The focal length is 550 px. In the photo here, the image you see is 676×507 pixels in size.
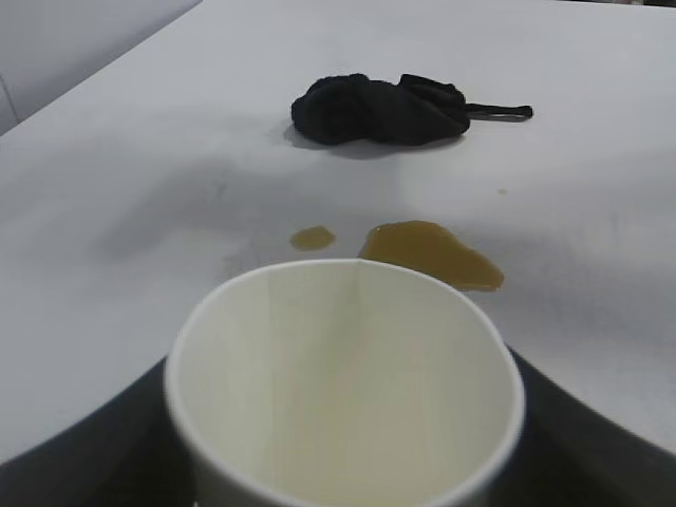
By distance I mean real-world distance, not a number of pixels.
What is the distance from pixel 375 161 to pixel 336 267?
0.217 meters

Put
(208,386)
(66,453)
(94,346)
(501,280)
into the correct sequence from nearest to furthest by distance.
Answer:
(66,453) → (208,386) → (94,346) → (501,280)

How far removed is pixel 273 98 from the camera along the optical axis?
0.416 meters

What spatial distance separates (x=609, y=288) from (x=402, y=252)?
97 millimetres

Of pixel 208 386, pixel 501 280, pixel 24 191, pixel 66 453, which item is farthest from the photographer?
pixel 24 191

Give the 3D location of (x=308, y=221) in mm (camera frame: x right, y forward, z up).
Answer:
(-20, 297, 10)

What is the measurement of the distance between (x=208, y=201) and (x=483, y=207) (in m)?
0.156

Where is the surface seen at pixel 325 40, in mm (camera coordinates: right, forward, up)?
(-17, 507, 184)

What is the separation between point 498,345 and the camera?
107mm

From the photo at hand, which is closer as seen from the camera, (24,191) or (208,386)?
(208,386)

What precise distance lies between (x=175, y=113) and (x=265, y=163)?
10.1 cm

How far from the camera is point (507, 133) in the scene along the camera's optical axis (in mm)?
368

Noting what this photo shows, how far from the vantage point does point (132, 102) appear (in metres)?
0.413

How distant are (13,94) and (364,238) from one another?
0.934 ft

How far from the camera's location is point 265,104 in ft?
1.346

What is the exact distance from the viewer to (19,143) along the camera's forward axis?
1.204 feet

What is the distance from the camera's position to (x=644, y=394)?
0.207 m

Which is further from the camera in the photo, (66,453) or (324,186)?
(324,186)

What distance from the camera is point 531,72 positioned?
43.9 cm

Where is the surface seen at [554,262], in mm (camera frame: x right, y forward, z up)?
(103, 269, -11)

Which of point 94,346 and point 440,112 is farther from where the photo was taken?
point 440,112

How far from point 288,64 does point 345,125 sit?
0.504 feet

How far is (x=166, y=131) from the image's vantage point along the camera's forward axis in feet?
1.243
